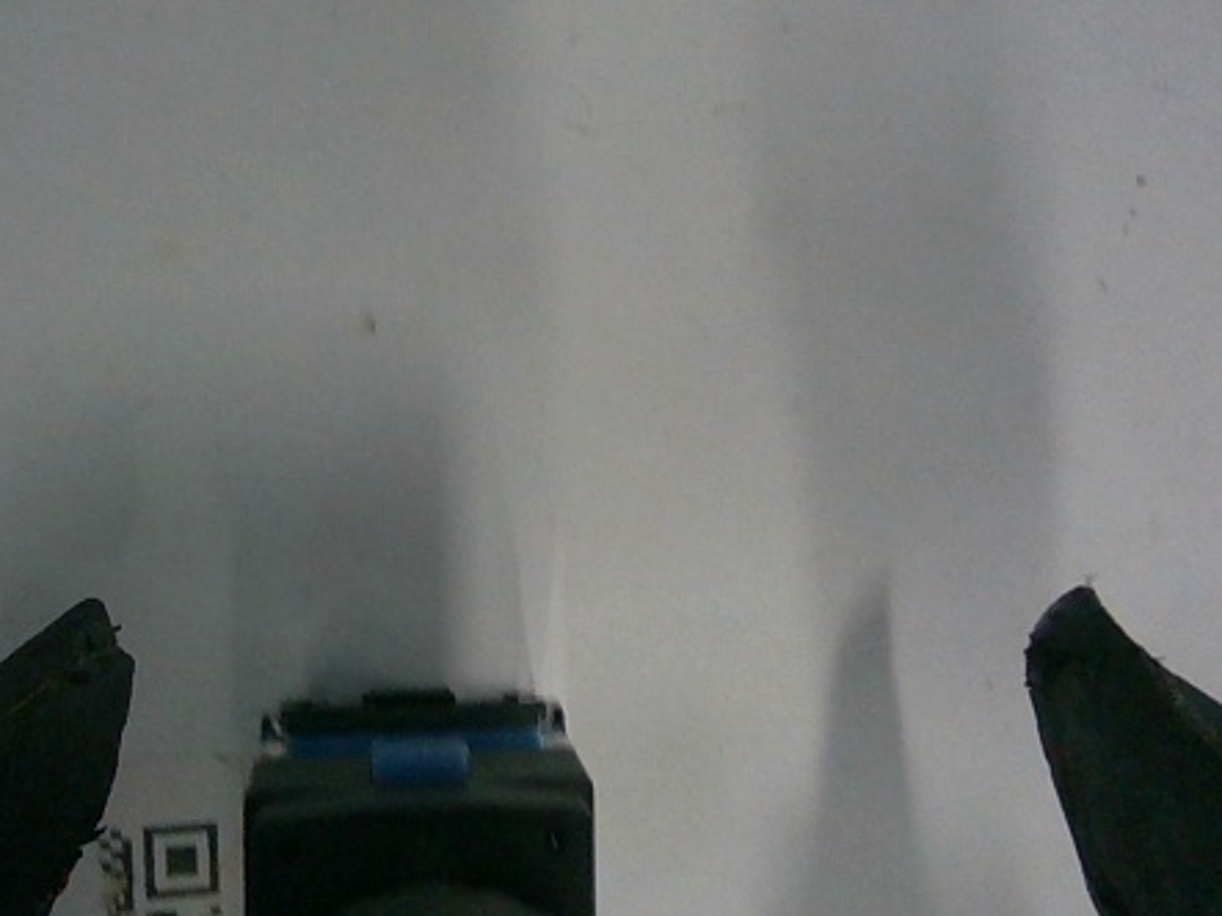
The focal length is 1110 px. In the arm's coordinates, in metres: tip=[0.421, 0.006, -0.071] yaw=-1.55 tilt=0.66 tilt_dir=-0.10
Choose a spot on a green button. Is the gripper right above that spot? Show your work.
Green button: at (420, 870)
Spot straight below the gripper: (542, 621)
Error right in the image ~ -0.013 m
Error up in the image ~ -0.019 m
Image right, in the arm's axes = (cos(yaw), sin(yaw)) = (cos(-1.55), sin(-1.55)) = (0.021, -1.000)
Image up, in the arm's axes = (-sin(yaw), cos(yaw)) = (1.000, 0.021)
Move = error right * image right + error up * image up = -0.013 * (0.021, -1.000) + (-0.019) * (1.000, 0.021) = (-0.019, 0.013) m
Goal = tip + move = (0.421, 0.006) + (-0.019, 0.013) = (0.402, 0.019) m
Distance to move = sqrt((-0.019)**2 + 0.013**2) = 0.023 m
Lined up (within 0.02 m)? 0.023 >= 0.02, so no
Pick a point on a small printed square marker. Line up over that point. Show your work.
Small printed square marker: at (175, 870)
Spot straight below the gripper: (542, 621)
Error right in the image ~ -0.039 m
Error up in the image ~ -0.026 m
Image right, in the arm's axes = (cos(yaw), sin(yaw)) = (cos(-1.55), sin(-1.55)) = (0.021, -1.000)
Image up, in the arm's axes = (-sin(yaw), cos(yaw)) = (1.000, 0.021)
Move = error right * image right + error up * image up = -0.039 * (0.021, -1.000) + (-0.026) * (1.000, 0.021) = (-0.027, 0.038) m
Goal = tip + move = (0.421, 0.006) + (-0.027, 0.038) = (0.394, 0.044) m
Distance to move = sqrt((-0.027)**2 + 0.038**2) = 0.047 m
Lined up before moving (within 0.02 m)? 0.047 >= 0.02, so no
